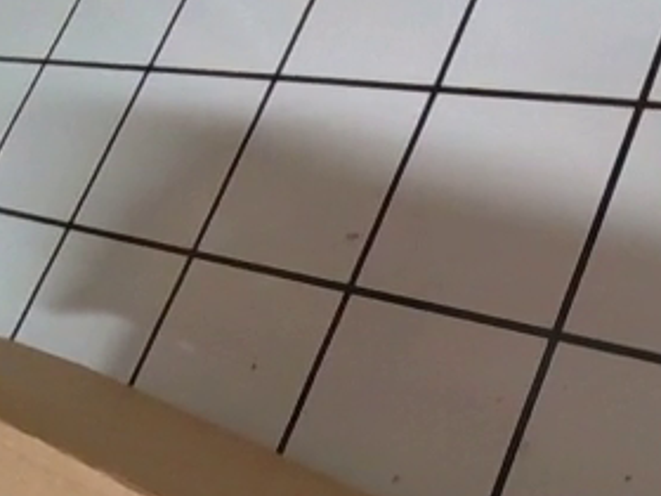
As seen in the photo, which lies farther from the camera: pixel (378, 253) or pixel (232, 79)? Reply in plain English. Ranking pixel (378, 253) and pixel (232, 79) by depth, the farther comes out as pixel (232, 79).
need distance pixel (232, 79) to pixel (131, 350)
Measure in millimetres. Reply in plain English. Taking depth into account, pixel (232, 79) and pixel (131, 350) are 153 mm apart.
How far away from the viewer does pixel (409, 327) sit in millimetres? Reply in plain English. The distance between the camera and pixel (409, 327) comes out to 374 mm.
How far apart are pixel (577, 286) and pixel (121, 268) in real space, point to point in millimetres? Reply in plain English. Between pixel (577, 286) and pixel (121, 268), the distance is 247 mm.
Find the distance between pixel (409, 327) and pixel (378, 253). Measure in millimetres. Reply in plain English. Going straight from pixel (409, 327) to pixel (378, 253) covers 41 mm.
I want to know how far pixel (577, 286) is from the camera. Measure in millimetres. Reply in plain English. In this image, the depth of pixel (577, 286) is roughly 339 mm.
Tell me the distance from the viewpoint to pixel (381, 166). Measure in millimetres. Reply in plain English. Along the camera's viewing axis, pixel (381, 166) is 422 mm out.
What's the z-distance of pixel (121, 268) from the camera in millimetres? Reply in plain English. Pixel (121, 268) sits 491 mm from the camera.
